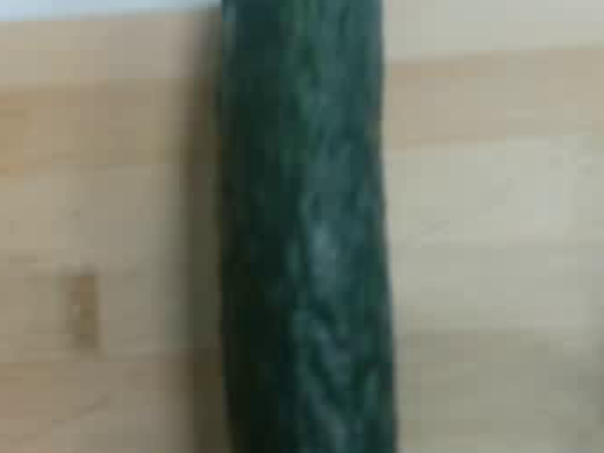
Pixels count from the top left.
From where this photo was taken, how far away is the cucumber at (306, 288)? Tell me briefly.
Close to 0.222 m.
please estimate depth for pixel (39, 370)
Tell me briefly.
Pixel (39, 370) sits about 0.253 m away.
Could you estimate how far pixel (484, 299) is from the camera? Tell me briefly.
0.257 m.
Calculate the distance from pixel (427, 178) to the cucumber at (306, 288). Tell me briefly.
Approximately 0.059 m.
Give the depth of pixel (427, 178) relative to the camera. Tell me briefly.
Approximately 0.268 m.
Would you say pixel (240, 23) sits under 0.1 m away from the camera? (yes/no)
no
Quick one: depth of pixel (420, 381)? Tell me briefly.
It's about 0.250 m away.
Say whether pixel (224, 349) is located less than 0.11 m from the camera that shot this. (yes/no)
no
